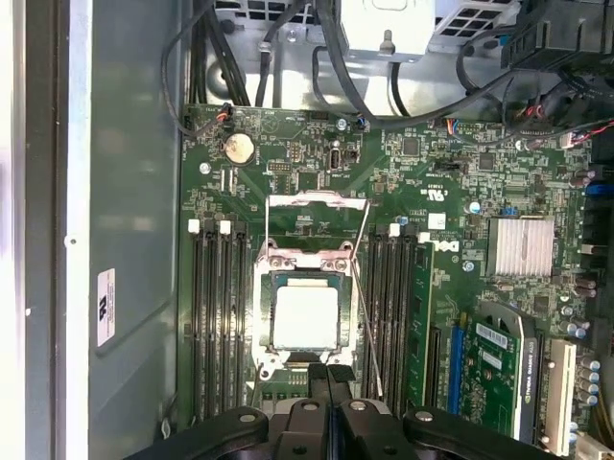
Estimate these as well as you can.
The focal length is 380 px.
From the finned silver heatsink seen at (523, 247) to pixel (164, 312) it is 10.3 inches.
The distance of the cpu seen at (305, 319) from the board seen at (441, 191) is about 5.5 inches.
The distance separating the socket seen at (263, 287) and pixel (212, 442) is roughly 7.2 inches.
